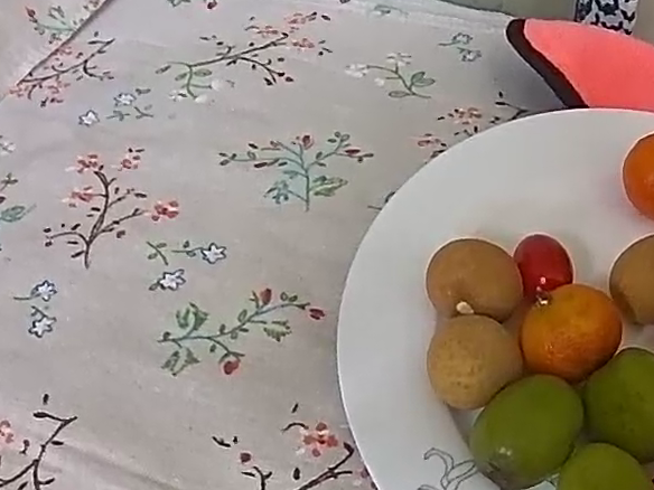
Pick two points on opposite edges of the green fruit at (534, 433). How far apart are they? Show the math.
Physical size ≈ 2.6 cm
Edge pixels: (489, 401), (567, 457)
Apparent size = √((567 - 489)² + (457 - 401)²) = 96 px
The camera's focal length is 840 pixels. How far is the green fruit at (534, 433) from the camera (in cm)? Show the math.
Depth = focal length · physical size / apparent size = 840 · 2.6 / 96 = 22.8 cm
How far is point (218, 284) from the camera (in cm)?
29.0
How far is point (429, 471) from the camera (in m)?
0.230
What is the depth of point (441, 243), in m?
0.275
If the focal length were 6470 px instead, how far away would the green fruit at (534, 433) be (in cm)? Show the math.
Depth = focal length · physical size / apparent size = 6470 · 2.6 / 96 = 175.2 cm
